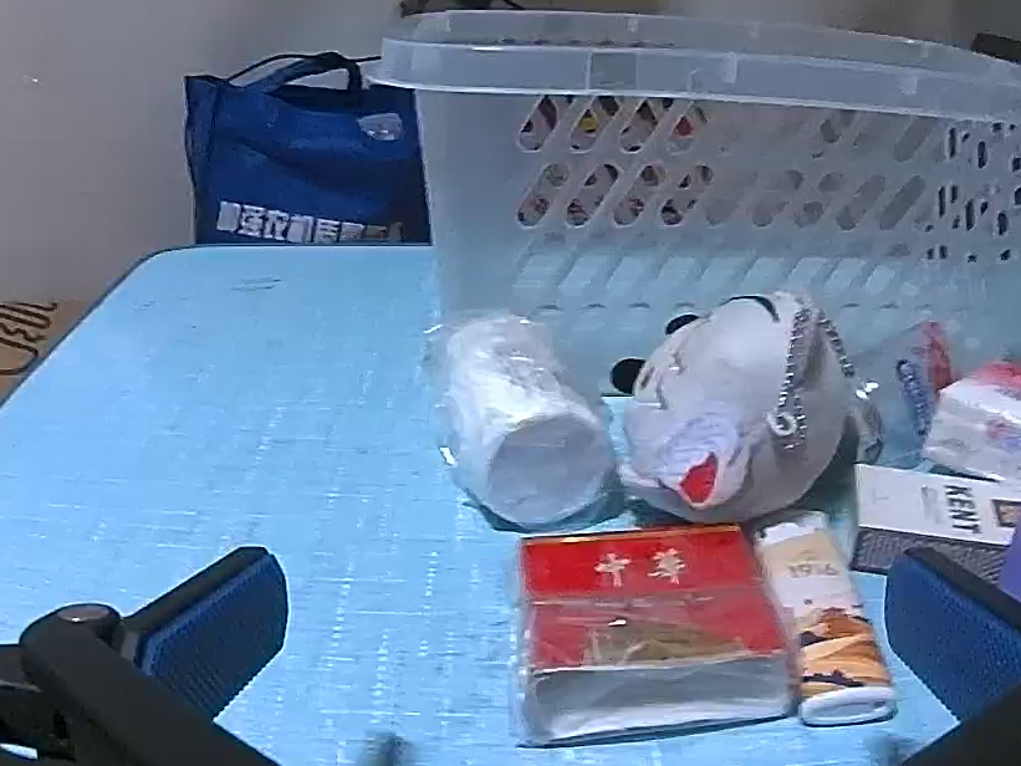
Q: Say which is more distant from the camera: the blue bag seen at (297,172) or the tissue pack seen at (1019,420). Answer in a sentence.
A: The blue bag is farther.
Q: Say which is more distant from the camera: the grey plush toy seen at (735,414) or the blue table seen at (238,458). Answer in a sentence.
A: The blue table is farther.
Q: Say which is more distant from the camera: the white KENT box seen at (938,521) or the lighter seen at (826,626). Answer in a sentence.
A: The white KENT box is farther.
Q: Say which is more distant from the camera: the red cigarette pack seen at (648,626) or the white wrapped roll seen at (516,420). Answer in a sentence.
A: The white wrapped roll is farther.
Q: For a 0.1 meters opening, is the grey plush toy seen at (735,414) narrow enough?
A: Yes
